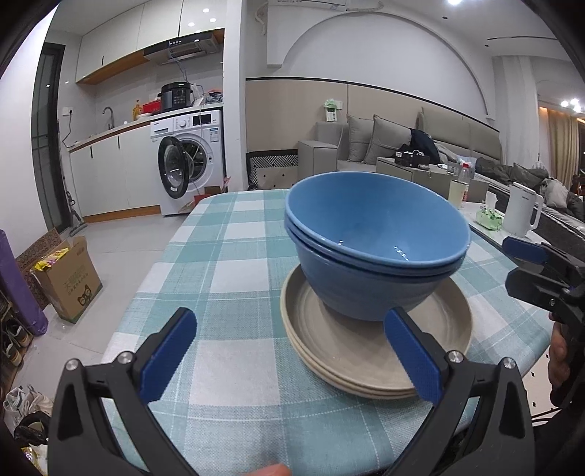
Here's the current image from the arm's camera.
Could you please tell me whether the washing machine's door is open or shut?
The washing machine's door is open.

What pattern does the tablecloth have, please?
The tablecloth has a checked pattern.

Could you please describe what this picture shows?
A robot gripper's view of a dining table with stacked bowls and plates on it, in a home with a kitchen area and sofas in the background.

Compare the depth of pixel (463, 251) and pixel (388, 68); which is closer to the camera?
Pixel (463, 251)

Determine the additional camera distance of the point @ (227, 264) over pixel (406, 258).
11.0 cm

